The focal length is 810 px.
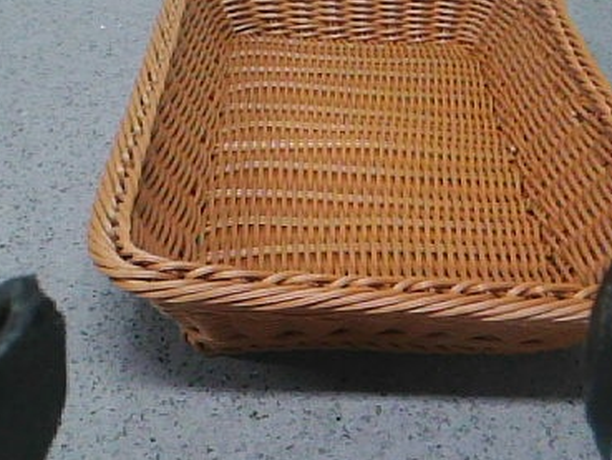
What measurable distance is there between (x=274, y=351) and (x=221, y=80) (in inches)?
8.17

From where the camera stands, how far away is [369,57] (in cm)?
53.9

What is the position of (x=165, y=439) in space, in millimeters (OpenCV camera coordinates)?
(-52, 78, 317)

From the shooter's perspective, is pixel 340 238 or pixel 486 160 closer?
pixel 340 238

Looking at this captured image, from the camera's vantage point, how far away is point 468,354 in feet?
1.170

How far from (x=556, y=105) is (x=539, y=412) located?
180 millimetres

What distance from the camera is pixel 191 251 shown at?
37.1 cm

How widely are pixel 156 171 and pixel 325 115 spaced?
0.148m

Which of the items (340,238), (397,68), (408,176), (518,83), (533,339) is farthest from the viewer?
(397,68)

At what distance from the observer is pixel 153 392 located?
0.333 metres

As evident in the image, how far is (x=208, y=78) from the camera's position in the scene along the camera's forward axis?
0.473 meters

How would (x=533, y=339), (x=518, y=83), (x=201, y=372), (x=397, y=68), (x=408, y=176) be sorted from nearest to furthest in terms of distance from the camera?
(x=533, y=339) → (x=201, y=372) → (x=408, y=176) → (x=518, y=83) → (x=397, y=68)

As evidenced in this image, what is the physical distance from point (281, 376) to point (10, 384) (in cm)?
25.8

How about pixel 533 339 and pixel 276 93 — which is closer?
pixel 533 339

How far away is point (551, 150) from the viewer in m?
0.427

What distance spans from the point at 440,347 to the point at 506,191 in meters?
0.132

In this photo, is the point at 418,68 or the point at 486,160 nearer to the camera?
the point at 486,160

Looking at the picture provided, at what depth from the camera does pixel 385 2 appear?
21.70 inches

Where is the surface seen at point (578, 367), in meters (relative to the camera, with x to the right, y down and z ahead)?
(0.118, 0.060, 0.356)

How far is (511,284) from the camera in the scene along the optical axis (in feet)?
0.968

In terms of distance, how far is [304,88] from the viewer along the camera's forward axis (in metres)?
0.500

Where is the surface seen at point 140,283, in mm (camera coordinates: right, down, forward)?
(-57, 18, 284)

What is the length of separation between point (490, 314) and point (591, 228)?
11.7cm
